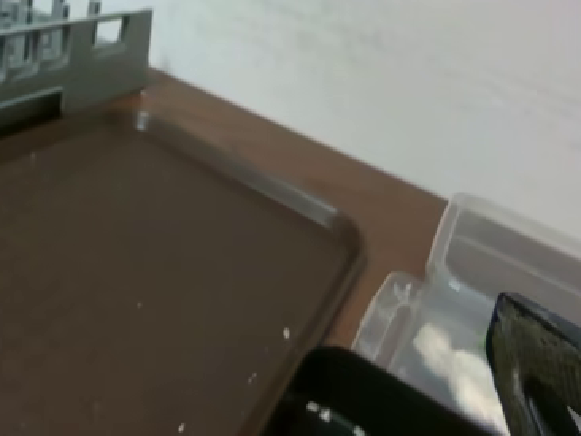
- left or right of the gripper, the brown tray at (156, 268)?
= left
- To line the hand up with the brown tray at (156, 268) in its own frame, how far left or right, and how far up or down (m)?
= 0.052 to the left, 0.159 down
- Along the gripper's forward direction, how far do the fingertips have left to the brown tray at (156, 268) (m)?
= 0.226
